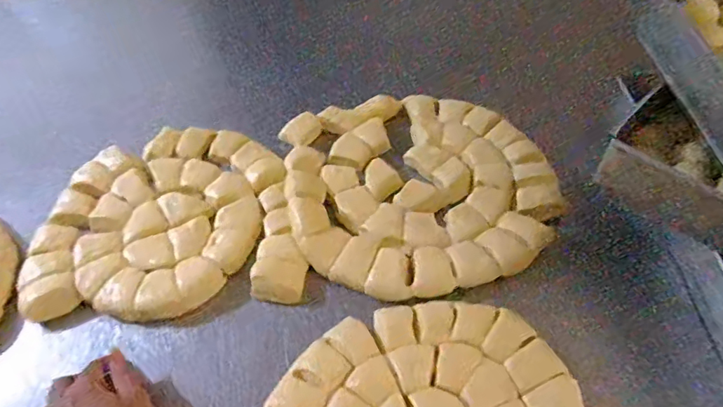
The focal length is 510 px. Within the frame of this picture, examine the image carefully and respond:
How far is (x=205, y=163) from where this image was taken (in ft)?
2.014

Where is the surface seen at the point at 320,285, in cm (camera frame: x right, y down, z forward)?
(-4.2, 8.4, 52.4)

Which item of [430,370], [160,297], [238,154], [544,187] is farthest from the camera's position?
[238,154]

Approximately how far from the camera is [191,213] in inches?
22.42

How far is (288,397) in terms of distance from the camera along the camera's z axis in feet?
1.428

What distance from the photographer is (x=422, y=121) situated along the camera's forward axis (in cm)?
65.7

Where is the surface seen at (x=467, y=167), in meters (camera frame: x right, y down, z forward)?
(0.124, -0.042, 0.600)

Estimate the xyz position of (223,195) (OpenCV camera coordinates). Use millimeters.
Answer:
(-160, -9, 592)

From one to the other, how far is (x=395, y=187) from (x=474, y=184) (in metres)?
0.090

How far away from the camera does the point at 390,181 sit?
1.937 feet

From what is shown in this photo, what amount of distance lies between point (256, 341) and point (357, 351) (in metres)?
0.105

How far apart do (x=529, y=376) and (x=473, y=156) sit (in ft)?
0.869

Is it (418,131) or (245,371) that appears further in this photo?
(418,131)

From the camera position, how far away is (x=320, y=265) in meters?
0.528

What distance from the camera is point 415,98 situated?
69.0cm

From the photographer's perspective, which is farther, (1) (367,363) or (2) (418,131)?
(2) (418,131)

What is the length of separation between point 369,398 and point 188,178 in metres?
0.334

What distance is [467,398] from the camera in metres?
0.428

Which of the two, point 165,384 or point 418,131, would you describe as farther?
point 418,131

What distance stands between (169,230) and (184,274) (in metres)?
0.071

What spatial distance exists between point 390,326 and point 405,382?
5.6cm

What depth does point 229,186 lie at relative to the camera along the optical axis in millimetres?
600

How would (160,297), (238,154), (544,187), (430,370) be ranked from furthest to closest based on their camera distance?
(238,154) > (544,187) > (160,297) > (430,370)
